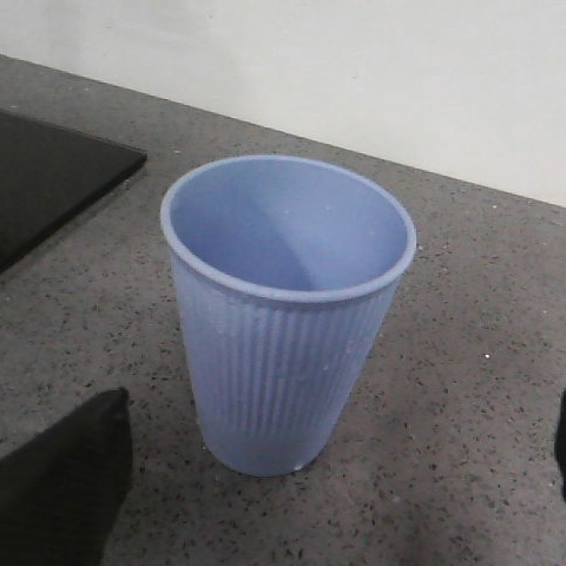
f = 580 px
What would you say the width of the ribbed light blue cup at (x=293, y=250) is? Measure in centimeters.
7.2 centimeters

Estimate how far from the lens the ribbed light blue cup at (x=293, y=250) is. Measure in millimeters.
238 millimeters

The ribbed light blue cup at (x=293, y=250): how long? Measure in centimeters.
11.3 centimeters

